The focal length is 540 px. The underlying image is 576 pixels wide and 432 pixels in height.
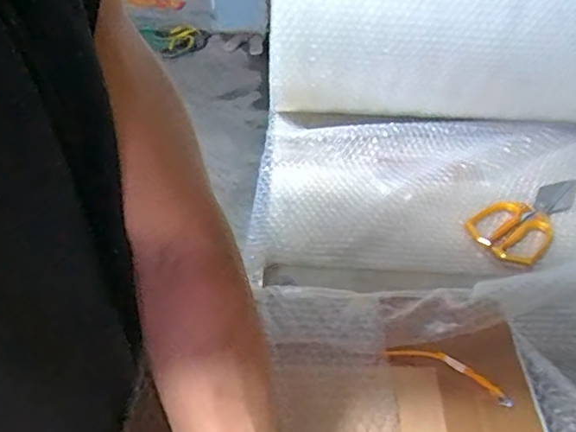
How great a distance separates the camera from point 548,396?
0.494 meters

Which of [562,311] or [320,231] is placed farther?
[320,231]

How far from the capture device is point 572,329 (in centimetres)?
57.9

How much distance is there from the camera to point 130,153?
0.270m

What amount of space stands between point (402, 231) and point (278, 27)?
30.9 cm

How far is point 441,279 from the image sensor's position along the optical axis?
0.638 metres

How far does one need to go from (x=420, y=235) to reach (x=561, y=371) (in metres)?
0.251

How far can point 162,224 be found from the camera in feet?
0.989

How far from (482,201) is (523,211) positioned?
57 mm

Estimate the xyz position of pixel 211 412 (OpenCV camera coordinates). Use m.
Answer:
(-0.045, 0.116, 0.321)

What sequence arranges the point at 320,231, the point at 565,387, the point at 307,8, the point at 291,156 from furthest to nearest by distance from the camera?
the point at 291,156 > the point at 320,231 > the point at 307,8 > the point at 565,387

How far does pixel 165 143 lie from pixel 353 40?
17.80 inches

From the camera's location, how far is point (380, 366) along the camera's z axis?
510 millimetres

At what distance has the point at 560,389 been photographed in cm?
50.7

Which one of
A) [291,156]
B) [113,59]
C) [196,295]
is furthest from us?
[291,156]

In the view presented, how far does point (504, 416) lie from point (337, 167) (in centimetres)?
43.6

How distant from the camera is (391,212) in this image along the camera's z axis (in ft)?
2.438

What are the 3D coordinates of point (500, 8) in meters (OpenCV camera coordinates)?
(0.255, -0.249, 0.634)

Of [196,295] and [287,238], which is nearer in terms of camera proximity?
[196,295]

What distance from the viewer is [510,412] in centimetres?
47.9

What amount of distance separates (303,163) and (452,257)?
0.858ft

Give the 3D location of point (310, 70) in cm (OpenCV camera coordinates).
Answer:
(3.0, -19.5, 72.2)
